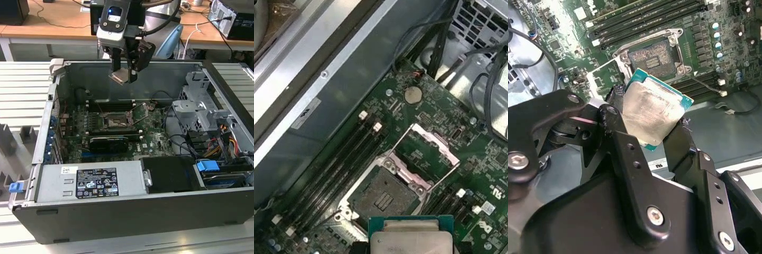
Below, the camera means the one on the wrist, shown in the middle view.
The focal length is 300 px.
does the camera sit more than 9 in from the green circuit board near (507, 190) yes
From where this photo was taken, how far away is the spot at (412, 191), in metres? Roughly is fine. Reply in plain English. In camera coordinates, the spot at (412, 191) has a depth of 0.32 m.
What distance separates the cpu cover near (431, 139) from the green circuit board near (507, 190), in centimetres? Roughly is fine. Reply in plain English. The distance of the cpu cover near (431, 139) from the green circuit board near (507, 190) is about 10 cm.
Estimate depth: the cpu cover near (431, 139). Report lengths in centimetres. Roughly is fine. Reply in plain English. In this image, the depth of the cpu cover near (431, 139) is roughly 33 cm.
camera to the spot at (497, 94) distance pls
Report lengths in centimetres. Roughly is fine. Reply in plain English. The spot at (497, 94) appears at a camera distance of 35 cm.
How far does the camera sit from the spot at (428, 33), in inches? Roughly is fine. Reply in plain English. Relative to the camera, the spot at (428, 33) sits at a depth of 14 in.
